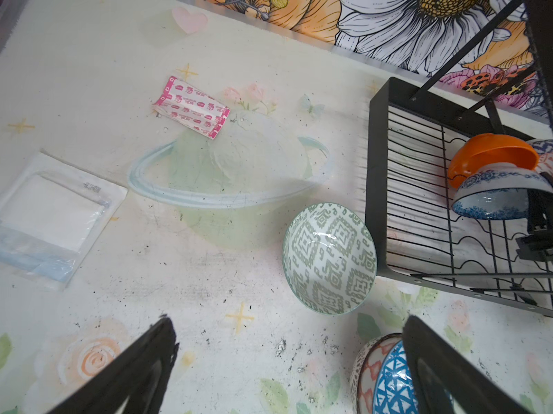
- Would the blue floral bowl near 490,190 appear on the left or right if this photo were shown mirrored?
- left
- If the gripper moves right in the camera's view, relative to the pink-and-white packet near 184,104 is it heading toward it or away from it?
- away from it
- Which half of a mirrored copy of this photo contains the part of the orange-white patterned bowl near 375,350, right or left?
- left
